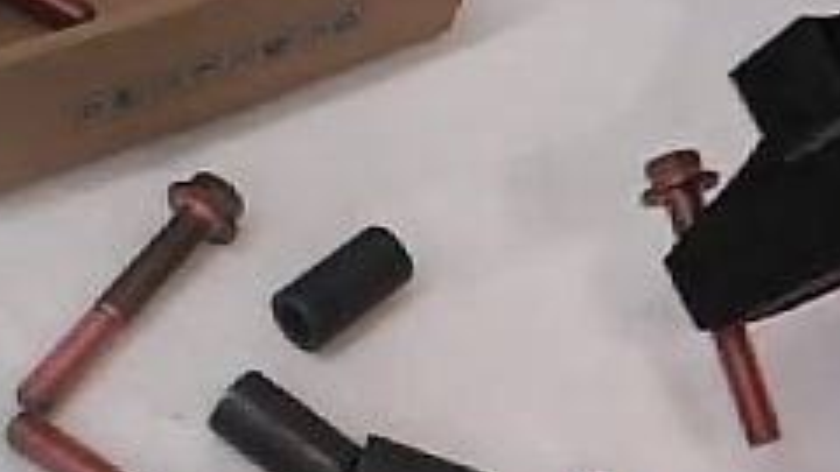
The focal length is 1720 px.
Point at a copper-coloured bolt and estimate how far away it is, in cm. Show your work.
Position in the image: (208, 208)
Endpoints: (23, 382), (232, 185)
Apparent size = √((232 - 23)² + (382 - 185)²) = 287 px
Actual size ≈ 7.2 cm
Distance from the camera = focal length × actual size / apparent size = 1720 × 7.2 / 287 = 43.1 cm
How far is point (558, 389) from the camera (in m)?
0.455
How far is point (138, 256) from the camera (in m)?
0.432
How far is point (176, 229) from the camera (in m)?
0.436
